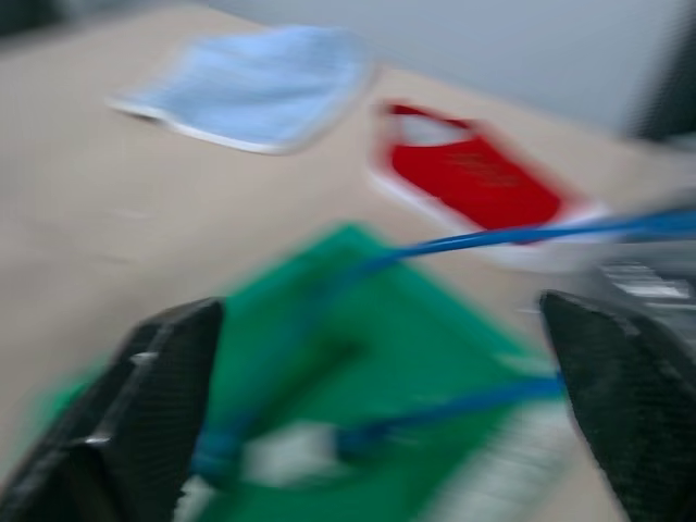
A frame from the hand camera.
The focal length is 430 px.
Query: Depth check: which is nearer the camera, point x=484, y=497 or point x=295, y=62?
Result: point x=484, y=497
Query: Assess if point x=158, y=374 is at a larger distance from the camera than point x=494, y=489. Reply YES or NO.
Result: NO
Query: the depth at point x=460, y=147?
Result: about 0.319m
Query: Tell me how far into the scene point x=108, y=388 sits, measured from the camera.
Result: about 0.062m
Query: camera to point x=324, y=73 distance pls
Result: about 0.428m
